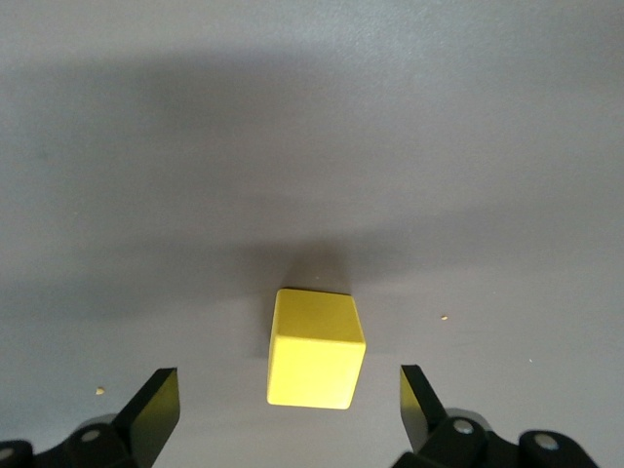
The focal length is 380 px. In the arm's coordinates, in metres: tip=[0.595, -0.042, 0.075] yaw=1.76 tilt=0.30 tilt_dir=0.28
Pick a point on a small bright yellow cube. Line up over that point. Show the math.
Small bright yellow cube: pixel (317, 336)
Spot straight below the gripper: (291, 278)
Gap right in the picture: about 0.014 m
Gap up in the picture: about -0.012 m
Picture right, in the arm's axes = (cos(yaw), sin(yaw)) = (cos(1.76), sin(1.76)) = (-0.188, 0.982)
Picture up, in the arm's axes = (-sin(yaw), cos(yaw)) = (-0.982, -0.188)
Move = gap right * picture right + gap up * picture up = 0.014 * (-0.188, 0.982) + (-0.012) * (-0.982, -0.188) = (0.009, 0.016) m
New position = tip + move = (0.595, -0.042) + (0.009, 0.016) = (0.604, -0.026) m
Distance to move = sqrt(0.009^2 + 0.016^2) = 0.018 m
Lined up already (within 0.02 m)? 0.018 < 0.02, so yes
